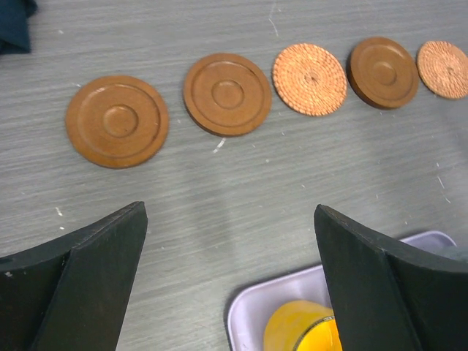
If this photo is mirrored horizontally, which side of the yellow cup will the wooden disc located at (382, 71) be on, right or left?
Left.
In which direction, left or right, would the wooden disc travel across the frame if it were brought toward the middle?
Left.
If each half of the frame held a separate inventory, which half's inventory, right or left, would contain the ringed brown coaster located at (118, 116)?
Left.
